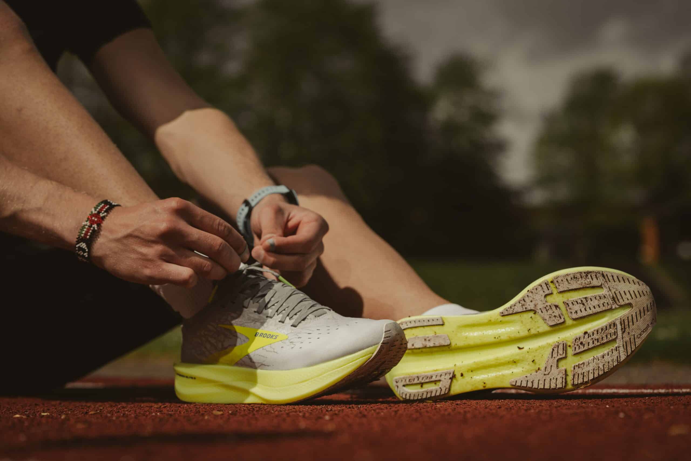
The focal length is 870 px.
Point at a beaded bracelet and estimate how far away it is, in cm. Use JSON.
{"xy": [92, 229], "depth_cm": 85.3}
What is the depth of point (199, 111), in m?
1.10
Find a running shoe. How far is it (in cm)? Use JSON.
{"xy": [529, 338], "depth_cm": 90.3}
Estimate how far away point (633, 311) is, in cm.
89.9
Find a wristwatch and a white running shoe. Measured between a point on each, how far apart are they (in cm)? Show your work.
Wristwatch: at (253, 203), depth ≈ 97.7 cm
White running shoe: at (278, 345), depth ≈ 89.1 cm
Gap in the image plane ≈ 15.2 cm
Depth gap = 97.7 - 89.1 = 8.6 cm
Total distance = √(gap in the image plane² + depth gap²) = √(15.2² + 8.6²) = 17.5 cm
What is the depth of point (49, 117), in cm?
92.9
